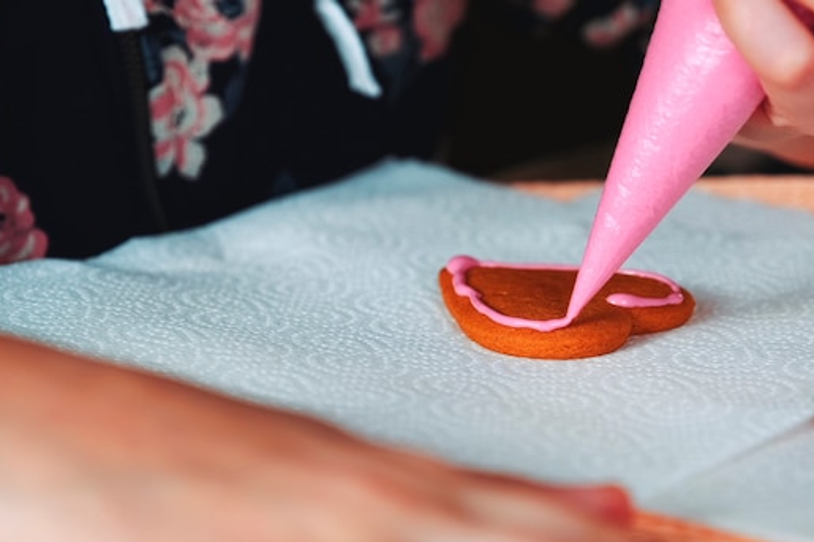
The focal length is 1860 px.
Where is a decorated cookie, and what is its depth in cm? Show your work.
Position in the image: (547, 301)
Opposite edges: (443, 297), (689, 313)
Size in the image = √((689 - 443)² + (313 - 297)²) = 247 px
Physical size ≈ 7.0 cm
Depth = focal length × physical size / size in the image = 1860 × 7.0 / 247 = 52.7 cm
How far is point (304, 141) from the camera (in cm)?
69.8
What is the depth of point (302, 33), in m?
0.69
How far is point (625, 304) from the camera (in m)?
0.53
